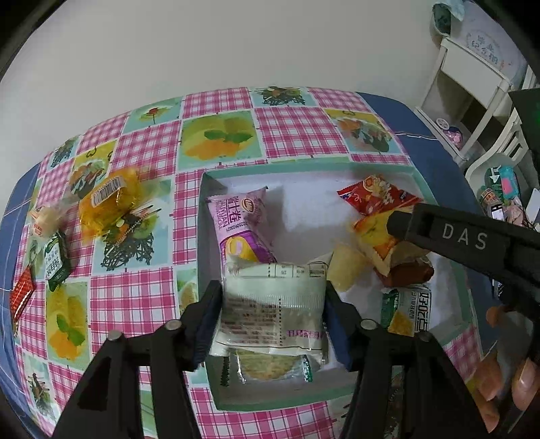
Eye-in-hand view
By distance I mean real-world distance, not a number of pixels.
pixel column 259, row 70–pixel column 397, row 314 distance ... 44.1 cm.
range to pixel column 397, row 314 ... 15.1 cm.
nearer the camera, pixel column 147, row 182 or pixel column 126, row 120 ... Pixel column 147, row 182.
